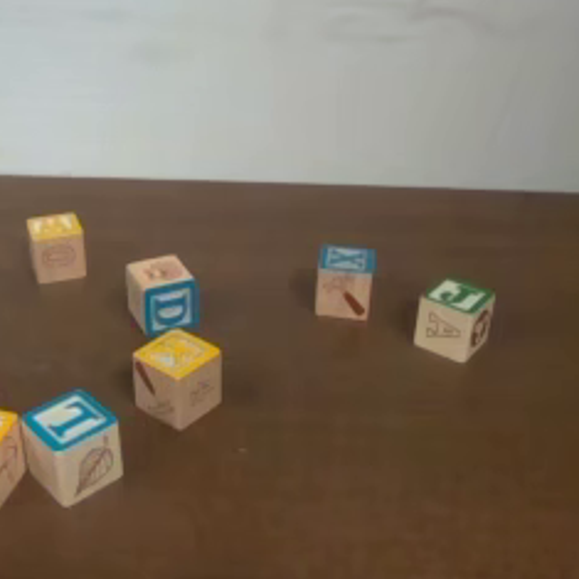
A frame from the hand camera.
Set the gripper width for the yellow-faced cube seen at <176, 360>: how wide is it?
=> 4.1 cm.
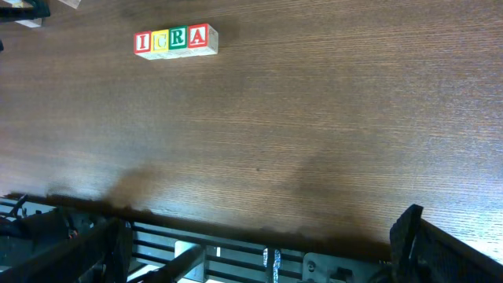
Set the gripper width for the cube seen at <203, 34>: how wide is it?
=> 3.9 cm.
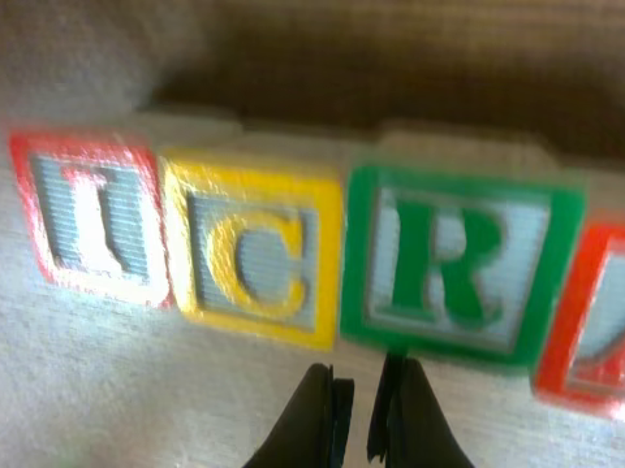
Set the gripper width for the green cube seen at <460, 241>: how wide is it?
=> 2.9 cm.
